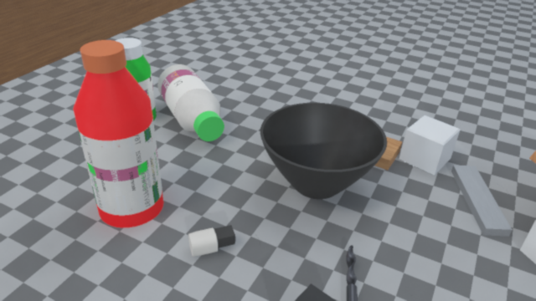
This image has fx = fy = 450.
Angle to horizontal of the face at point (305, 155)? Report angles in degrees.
55 deg.

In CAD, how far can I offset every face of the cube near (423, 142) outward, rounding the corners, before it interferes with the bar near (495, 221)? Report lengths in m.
0.01 meters.

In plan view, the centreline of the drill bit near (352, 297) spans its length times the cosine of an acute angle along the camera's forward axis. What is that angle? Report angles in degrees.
6 deg.

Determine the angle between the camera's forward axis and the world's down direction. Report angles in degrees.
55 deg.

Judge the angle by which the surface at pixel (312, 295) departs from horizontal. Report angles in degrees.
0 deg.

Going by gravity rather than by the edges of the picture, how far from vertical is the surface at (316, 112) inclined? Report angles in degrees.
21 deg.

